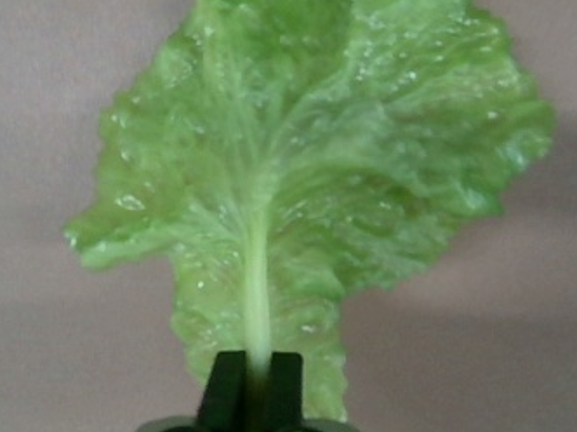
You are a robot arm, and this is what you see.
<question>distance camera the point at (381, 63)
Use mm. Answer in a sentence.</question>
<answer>Along the camera's viewing axis, the point at (381, 63) is 163 mm out.</answer>
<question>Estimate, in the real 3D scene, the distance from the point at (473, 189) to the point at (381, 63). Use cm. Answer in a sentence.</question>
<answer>From the point at (473, 189) to the point at (381, 63) it is 4.1 cm.</answer>
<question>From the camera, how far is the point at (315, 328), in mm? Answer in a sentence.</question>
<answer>The camera sees the point at (315, 328) at a depth of 178 mm.</answer>
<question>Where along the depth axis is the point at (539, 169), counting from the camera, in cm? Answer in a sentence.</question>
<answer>The camera is separated from the point at (539, 169) by 21.8 cm.</answer>
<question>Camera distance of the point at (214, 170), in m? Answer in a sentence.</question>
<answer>The depth of the point at (214, 170) is 0.158 m.</answer>
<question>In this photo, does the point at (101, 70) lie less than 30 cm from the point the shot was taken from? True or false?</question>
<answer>True</answer>
